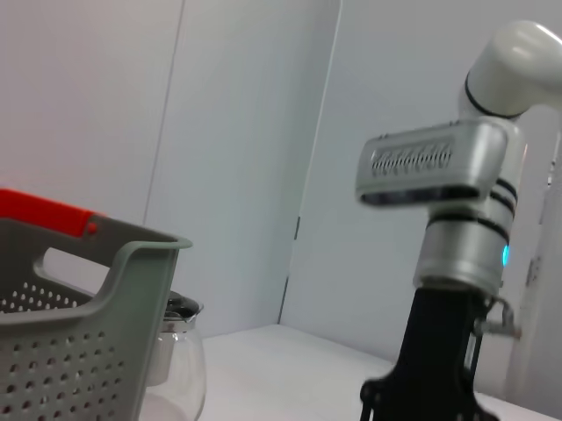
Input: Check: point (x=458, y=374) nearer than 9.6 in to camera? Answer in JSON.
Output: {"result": false}
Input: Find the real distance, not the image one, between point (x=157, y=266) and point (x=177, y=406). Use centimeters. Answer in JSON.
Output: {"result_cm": 22.8}
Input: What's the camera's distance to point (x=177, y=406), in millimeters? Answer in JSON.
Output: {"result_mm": 504}
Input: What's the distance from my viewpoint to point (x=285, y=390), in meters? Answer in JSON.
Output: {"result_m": 0.676}
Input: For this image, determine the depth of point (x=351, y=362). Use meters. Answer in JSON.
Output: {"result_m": 0.857}
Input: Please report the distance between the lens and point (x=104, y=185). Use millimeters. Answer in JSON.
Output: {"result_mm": 606}
